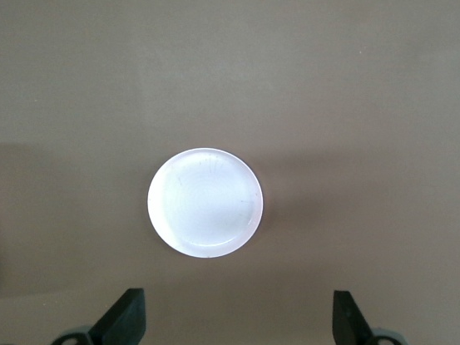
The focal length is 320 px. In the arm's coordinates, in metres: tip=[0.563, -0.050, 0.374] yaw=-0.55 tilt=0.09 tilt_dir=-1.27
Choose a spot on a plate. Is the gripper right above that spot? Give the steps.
Plate: pixel (205, 192)
Going straight down, the gripper lands at: (238, 177)
Offset right in the image ≈ -0.057 m
Offset up in the image ≈ -0.024 m
Image right, in the arm's axes = (cos(yaw), sin(yaw)) = (cos(-0.55), sin(-0.55)) = (0.853, -0.523)
Image up, in the arm's axes = (-sin(yaw), cos(yaw)) = (0.523, 0.853)
Move = offset right × image right + offset up × image up = -0.057 × (0.853, -0.523) + (-0.024) × (0.523, 0.853) = (-0.061, 0.009) m
New position = tip + move = (0.563, -0.050) + (-0.061, 0.009) = (0.502, -0.041) m
Length of the move = √((-0.061)² + 0.009²) = 0.062 m
Lined up (within 0.02 m)? 0.062 ≥ 0.02, so no
